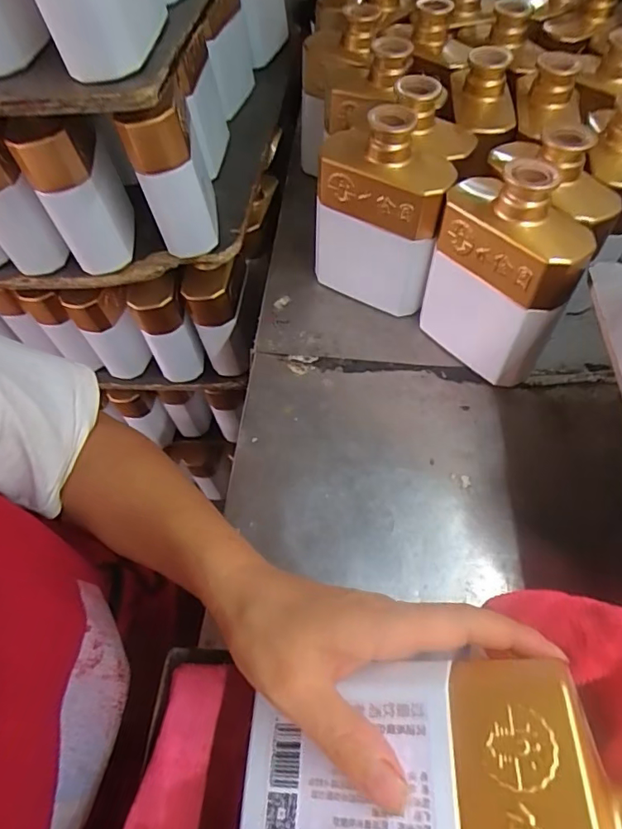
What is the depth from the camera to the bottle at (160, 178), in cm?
48.5
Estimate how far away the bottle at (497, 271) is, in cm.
40.8
